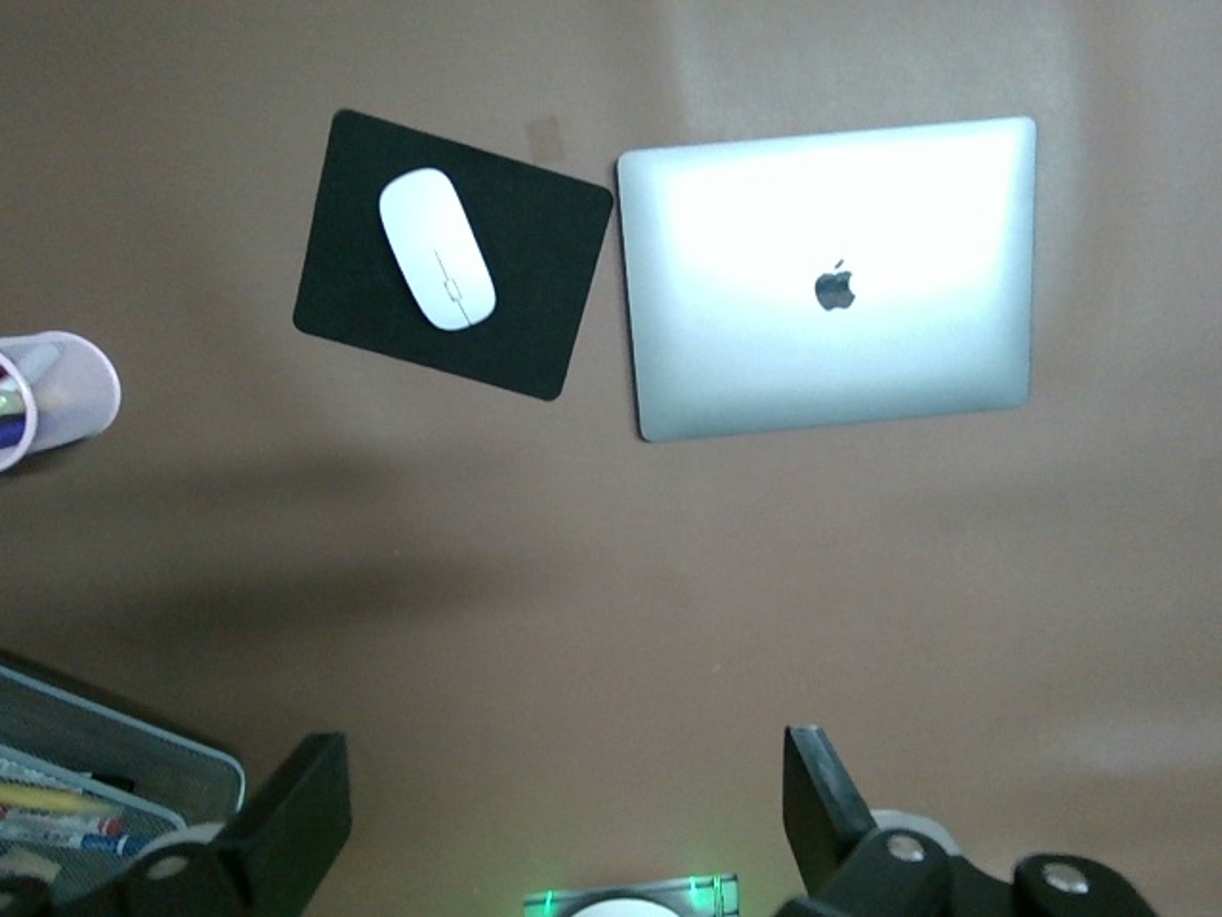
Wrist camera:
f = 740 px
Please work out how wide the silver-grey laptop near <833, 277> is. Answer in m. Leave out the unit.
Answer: 0.209
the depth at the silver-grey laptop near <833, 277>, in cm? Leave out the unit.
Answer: 54.7
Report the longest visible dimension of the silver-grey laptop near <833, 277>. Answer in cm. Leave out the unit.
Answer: 30.1
